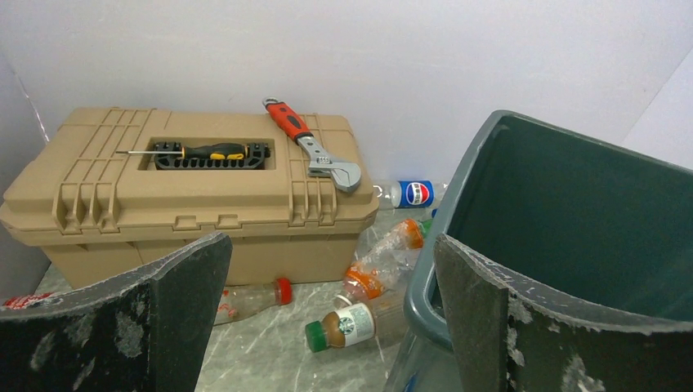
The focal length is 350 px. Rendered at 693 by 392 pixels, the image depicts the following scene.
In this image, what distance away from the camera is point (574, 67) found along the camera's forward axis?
0.68 metres

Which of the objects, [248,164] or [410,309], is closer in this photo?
[410,309]

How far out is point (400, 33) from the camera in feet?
1.93

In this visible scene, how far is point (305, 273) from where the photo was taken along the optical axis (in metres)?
0.57

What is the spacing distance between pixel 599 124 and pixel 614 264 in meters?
0.50

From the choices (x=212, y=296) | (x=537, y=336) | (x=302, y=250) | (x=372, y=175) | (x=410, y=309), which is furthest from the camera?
(x=372, y=175)

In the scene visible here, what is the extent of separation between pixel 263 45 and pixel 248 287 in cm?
38.5

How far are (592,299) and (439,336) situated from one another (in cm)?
39.1

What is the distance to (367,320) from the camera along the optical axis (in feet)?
1.64

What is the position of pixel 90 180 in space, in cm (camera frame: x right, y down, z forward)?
(-29.5, -2.0, 40.3)

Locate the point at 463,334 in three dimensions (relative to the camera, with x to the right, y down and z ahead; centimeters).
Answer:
(3.8, 4.3, 11.1)

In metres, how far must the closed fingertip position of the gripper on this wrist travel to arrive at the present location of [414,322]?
0.07

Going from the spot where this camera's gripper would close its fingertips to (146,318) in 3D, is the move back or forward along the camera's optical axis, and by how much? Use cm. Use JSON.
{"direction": "back", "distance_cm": 6.2}

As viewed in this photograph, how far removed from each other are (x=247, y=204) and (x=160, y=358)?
35.6 cm

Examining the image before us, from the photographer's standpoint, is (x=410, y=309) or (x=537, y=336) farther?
(x=410, y=309)

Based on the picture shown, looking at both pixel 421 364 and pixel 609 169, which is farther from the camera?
pixel 609 169

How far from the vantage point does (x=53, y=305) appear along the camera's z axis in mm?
72

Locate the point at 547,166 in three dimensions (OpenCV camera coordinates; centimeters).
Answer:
(23.0, -3.7, 39.7)

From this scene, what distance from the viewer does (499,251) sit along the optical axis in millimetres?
480

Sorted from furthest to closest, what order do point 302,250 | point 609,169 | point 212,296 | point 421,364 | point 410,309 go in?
1. point 302,250
2. point 609,169
3. point 421,364
4. point 410,309
5. point 212,296

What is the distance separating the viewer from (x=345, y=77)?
0.62m

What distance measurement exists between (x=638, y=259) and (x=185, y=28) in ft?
2.23

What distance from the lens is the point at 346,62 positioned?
1.991 feet

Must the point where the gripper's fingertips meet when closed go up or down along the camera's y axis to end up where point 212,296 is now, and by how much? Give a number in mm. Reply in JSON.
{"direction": "down", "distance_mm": 18}

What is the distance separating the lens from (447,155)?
30.34 inches

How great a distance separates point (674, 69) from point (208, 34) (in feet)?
2.96

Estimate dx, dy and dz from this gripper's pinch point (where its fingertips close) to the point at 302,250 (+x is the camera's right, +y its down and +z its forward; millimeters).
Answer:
(-57, 59, 372)
